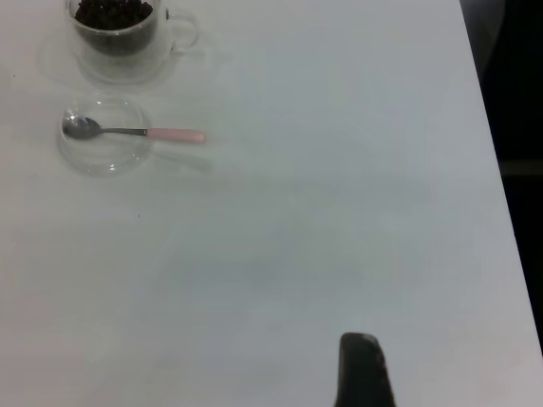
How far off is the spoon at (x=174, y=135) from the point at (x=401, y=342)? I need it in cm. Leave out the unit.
27.8
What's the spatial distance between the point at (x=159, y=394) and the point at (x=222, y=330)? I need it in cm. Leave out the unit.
6.8
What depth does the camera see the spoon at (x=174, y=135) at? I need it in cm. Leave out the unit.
54.9
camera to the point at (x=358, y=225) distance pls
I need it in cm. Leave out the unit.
52.1
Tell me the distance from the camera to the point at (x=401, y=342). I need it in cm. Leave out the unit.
47.0
